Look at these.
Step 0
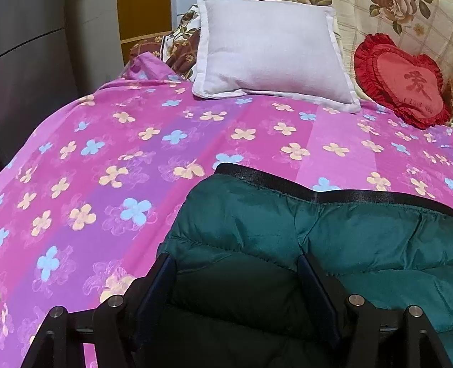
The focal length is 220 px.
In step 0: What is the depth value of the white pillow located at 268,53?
17.2 in
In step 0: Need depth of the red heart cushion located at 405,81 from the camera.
19.6 in
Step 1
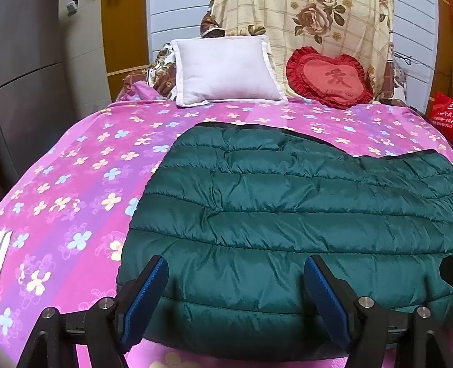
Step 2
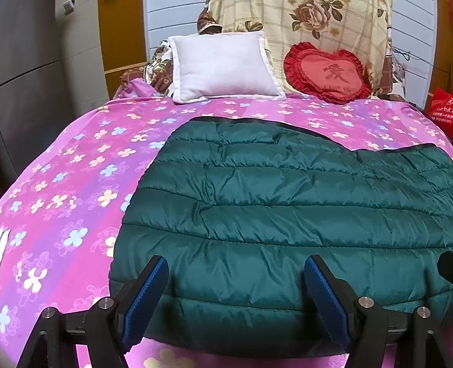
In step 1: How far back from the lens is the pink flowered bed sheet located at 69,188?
14.2 in
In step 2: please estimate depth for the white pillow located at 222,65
29.0 in
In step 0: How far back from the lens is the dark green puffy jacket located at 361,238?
4.6 in
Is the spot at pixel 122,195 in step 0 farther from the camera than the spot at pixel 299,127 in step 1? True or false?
false
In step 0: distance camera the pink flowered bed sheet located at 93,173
10.6 in
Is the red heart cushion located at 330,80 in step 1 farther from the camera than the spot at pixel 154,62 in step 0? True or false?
true
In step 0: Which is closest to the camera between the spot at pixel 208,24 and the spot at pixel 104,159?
the spot at pixel 104,159
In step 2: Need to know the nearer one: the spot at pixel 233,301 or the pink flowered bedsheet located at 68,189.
the spot at pixel 233,301
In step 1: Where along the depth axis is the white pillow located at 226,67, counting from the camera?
29.4 in
